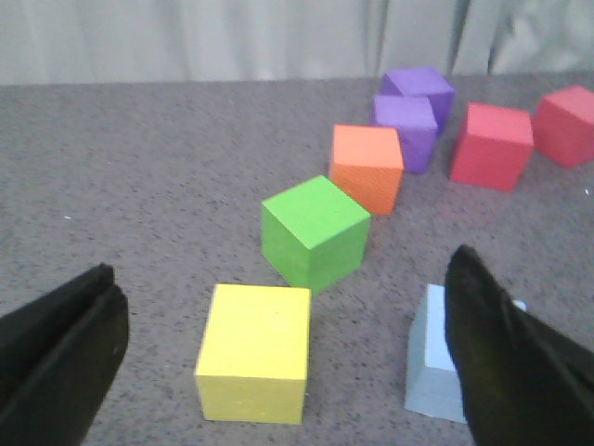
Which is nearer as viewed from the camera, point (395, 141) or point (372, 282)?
point (372, 282)

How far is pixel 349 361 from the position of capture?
32.1 centimetres

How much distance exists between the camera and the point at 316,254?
32.4cm

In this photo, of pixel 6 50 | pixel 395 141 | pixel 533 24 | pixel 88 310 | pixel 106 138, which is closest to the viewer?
pixel 88 310

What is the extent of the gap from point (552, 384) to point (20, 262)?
1.336 ft

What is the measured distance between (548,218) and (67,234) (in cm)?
43.9

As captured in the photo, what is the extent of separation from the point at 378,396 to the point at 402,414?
1.8cm

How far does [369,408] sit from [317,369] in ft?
0.137

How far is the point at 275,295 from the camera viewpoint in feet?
0.938

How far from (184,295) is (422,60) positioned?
0.468 meters

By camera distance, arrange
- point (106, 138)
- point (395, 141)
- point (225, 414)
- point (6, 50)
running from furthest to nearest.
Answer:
1. point (6, 50)
2. point (106, 138)
3. point (395, 141)
4. point (225, 414)

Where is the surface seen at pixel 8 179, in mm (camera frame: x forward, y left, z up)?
(453, 285, 22)

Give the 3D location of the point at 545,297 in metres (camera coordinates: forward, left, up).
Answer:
(0.366, -0.197, -0.076)

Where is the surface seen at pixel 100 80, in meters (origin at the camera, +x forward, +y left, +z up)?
(0.604, 0.260, 0.161)

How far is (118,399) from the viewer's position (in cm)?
29.8

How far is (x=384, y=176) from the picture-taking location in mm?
395

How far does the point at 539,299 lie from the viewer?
0.364 meters

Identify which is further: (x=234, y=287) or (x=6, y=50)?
(x=6, y=50)

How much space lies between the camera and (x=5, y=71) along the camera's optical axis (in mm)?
584

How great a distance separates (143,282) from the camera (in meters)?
0.365

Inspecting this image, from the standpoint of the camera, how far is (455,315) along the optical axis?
0.098 m

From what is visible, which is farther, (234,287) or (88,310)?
(234,287)

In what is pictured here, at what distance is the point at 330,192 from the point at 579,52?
20.80 inches
